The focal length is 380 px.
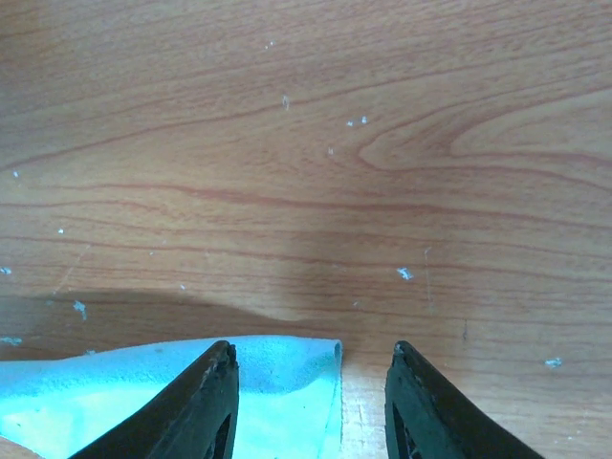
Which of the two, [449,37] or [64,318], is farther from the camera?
[64,318]

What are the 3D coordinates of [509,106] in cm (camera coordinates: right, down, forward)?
(5.8, -3.4, 10.5)

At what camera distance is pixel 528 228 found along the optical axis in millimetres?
106

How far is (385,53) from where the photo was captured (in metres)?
0.11

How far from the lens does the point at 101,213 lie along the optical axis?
0.13m

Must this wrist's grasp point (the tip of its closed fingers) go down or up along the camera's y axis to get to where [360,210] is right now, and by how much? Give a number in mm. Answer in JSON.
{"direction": "up", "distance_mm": 38}

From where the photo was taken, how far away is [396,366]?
0.292ft

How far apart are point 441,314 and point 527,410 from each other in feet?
0.12

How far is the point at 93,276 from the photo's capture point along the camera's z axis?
134 mm

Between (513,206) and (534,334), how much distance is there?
3.7cm

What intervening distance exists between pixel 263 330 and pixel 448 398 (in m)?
0.07

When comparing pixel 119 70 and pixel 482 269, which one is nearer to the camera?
pixel 482 269

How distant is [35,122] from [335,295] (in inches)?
4.96

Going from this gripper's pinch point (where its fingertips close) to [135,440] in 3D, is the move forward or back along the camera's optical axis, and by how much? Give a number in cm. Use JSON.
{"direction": "back", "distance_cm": 4.2}

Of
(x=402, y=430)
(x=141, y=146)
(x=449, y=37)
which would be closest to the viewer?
(x=402, y=430)

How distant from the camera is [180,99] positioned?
0.12 meters

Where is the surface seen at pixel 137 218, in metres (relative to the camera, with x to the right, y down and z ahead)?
(-0.059, -0.003, 0.130)

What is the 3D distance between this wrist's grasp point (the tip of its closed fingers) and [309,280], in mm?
28

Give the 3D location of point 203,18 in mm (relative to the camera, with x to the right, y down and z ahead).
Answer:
(-34, -69, 123)

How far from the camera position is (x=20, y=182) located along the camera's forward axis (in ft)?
0.46

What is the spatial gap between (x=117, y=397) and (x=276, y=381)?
0.06 meters

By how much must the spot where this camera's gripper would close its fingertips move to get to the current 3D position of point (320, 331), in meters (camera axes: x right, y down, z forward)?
(0.003, 0.000, 0.023)

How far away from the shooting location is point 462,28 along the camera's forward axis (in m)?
0.11

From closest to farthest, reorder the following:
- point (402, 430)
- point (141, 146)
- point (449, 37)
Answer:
point (402, 430)
point (449, 37)
point (141, 146)

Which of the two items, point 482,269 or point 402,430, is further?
point 482,269

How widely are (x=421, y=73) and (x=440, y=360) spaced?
0.282 feet

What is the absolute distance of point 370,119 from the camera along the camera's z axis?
0.372 feet
